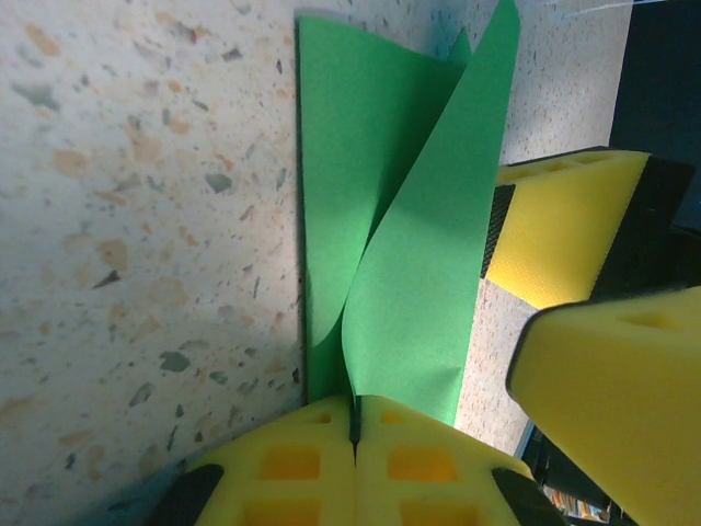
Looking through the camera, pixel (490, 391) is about 22.8 centimeters away.
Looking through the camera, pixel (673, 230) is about 13.1 centimeters away.
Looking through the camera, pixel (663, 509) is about 5.0 centimeters away.
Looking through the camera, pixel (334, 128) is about 7.7 centimeters away.
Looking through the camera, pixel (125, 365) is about 5.5 centimeters away.
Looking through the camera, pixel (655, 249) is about 13.0 centimeters away.
